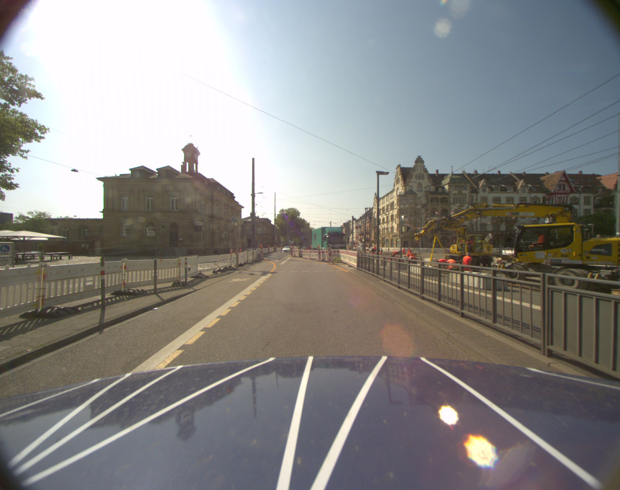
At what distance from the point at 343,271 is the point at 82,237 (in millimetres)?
44521

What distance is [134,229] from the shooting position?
95.9ft

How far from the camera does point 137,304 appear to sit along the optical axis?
6.31 metres

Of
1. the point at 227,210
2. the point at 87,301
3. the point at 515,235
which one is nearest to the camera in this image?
the point at 87,301

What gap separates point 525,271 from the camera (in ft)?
37.3

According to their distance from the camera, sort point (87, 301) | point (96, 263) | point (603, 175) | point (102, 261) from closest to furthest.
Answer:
point (87, 301) < point (96, 263) < point (102, 261) < point (603, 175)

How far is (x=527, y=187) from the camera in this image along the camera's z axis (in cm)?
5864

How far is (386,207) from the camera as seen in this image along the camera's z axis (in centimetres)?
7258

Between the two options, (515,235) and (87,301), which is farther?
(515,235)

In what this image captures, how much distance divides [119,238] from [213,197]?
13.4 m

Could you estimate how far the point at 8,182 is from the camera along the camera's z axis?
12965mm

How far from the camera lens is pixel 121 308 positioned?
5869 mm

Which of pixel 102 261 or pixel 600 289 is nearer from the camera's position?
pixel 600 289

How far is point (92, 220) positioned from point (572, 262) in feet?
172

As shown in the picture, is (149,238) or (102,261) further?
(149,238)

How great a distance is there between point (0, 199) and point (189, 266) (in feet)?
42.3

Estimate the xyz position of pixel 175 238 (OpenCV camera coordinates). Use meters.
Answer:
(-19.05, -1.28, 30.52)

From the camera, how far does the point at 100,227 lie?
34.8m

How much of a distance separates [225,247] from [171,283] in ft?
105

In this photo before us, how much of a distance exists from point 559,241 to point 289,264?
16151mm

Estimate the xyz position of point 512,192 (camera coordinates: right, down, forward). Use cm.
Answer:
(5382, -1456, 5829)

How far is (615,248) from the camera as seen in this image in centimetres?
878

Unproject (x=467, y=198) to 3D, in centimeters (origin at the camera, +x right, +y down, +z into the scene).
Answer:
(4026, -1262, 5609)
